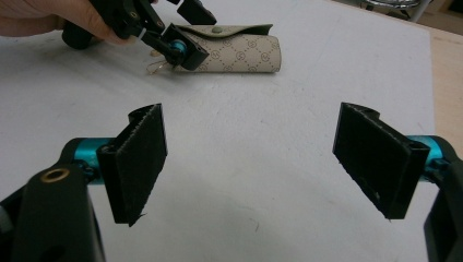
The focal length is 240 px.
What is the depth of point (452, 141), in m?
0.19
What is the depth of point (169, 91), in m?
0.21
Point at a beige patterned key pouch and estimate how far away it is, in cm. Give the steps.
Position in the image: (241, 48)
Opposite edges: (227, 27), (228, 71)
Size in pixels = √((228 − 227)² + (71 − 27)²) = 44 px
Physical size ≈ 4.4 cm
Depth = focal length × physical size / size in pixels = 240 × 4.4 / 44 = 24.0 cm
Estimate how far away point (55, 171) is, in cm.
6.8
